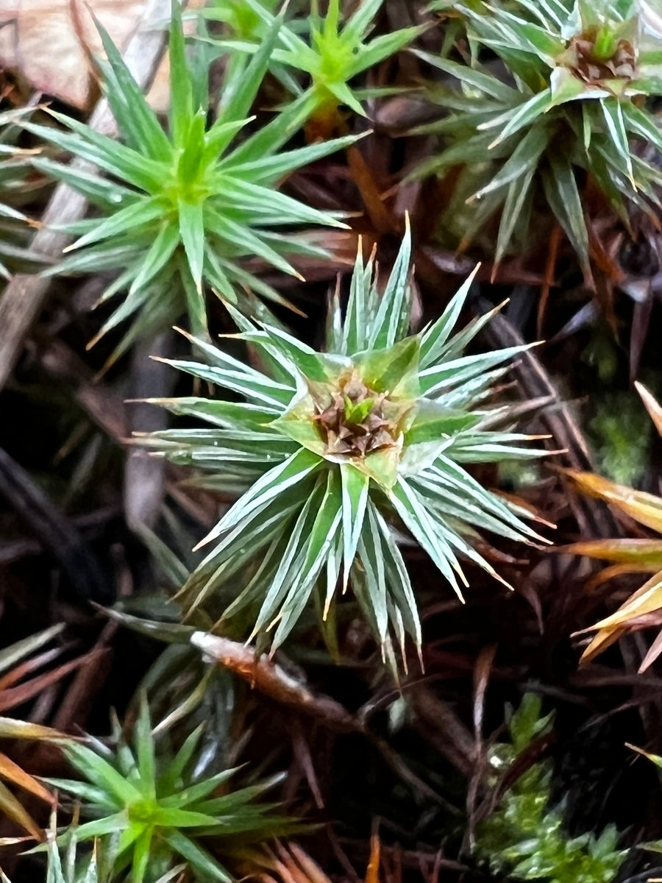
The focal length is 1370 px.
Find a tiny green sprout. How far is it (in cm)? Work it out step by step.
Position in the image: (343, 462)
Edge pixels: (212, 621), (467, 282)
Span in pixels = √((467 - 212)² + (621 - 282)²) = 424 px
Real span ≈ 1.7 cm
Depth = focal length × real span / span in pixels = 1370 × 1.7 / 424 = 5.5 cm
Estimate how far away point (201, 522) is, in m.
0.064
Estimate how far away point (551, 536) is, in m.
0.064
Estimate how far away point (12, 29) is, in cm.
6.9
